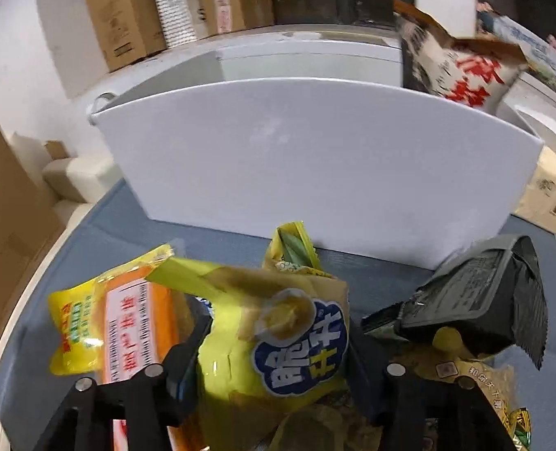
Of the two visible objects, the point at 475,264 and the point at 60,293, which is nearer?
the point at 475,264

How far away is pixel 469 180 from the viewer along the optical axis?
0.10 meters

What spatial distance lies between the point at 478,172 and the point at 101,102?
672 mm

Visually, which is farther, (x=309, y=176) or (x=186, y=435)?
(x=309, y=176)

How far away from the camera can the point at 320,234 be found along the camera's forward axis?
172mm

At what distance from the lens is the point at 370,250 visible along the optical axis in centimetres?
16.9

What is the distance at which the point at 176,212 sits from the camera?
0.661 ft

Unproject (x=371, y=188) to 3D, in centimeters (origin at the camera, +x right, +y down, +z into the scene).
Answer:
(5.1, -2.1, 13.0)

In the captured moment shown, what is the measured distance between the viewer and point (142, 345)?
110 mm

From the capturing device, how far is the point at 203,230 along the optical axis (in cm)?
20.5

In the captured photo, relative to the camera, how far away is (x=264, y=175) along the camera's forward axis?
146 mm

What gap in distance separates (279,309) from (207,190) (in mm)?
118

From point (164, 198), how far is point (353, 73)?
0.24 meters

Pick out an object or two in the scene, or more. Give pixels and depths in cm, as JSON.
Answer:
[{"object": "yellow chip bag", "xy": [278, 342], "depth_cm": 7.4}, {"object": "white box", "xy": [318, 170], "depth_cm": 13.2}]

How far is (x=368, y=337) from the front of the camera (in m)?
0.09

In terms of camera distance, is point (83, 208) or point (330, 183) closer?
point (330, 183)

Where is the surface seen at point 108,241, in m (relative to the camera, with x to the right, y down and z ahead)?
(-0.170, 0.011, 0.213)

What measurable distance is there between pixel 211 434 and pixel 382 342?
9.6cm
